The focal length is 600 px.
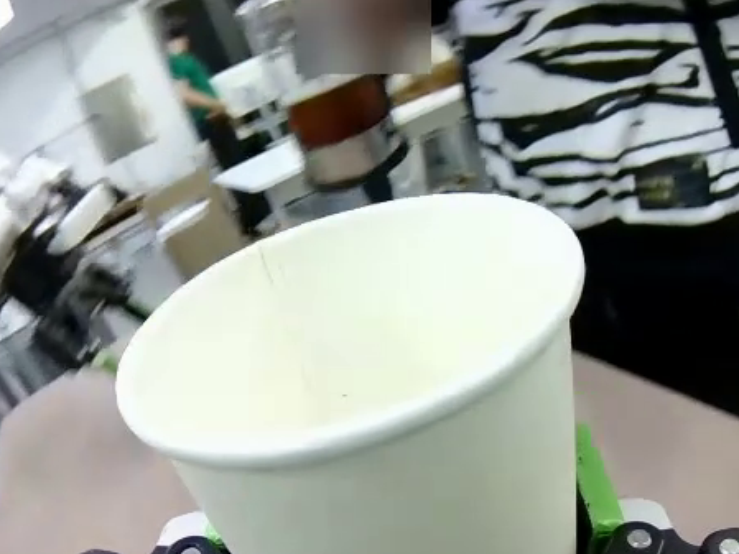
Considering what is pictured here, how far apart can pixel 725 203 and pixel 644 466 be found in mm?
196

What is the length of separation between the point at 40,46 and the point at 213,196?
6229mm

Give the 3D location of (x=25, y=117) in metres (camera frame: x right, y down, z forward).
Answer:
(-3.589, -1.697, 5.422)

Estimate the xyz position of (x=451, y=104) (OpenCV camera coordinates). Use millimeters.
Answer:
(260, -552, 1853)

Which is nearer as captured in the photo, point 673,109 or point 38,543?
point 673,109

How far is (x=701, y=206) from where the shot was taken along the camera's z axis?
0.39m

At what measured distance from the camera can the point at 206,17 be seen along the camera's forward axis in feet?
19.94

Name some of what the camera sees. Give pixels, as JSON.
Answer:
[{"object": "white paper cup", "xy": [346, 373]}]

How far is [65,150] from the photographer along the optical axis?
569.7 centimetres

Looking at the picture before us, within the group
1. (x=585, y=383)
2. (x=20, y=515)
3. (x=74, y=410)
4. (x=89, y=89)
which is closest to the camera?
(x=585, y=383)

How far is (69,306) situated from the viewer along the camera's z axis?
1.781 feet

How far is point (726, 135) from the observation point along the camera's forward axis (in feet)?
1.20

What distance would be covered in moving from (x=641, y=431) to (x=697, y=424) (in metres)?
0.04

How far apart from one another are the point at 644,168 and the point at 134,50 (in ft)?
21.70

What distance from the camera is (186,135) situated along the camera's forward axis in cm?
633.4

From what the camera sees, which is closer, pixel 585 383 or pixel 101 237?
pixel 585 383

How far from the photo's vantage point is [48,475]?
2.076ft

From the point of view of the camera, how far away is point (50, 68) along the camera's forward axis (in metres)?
5.48
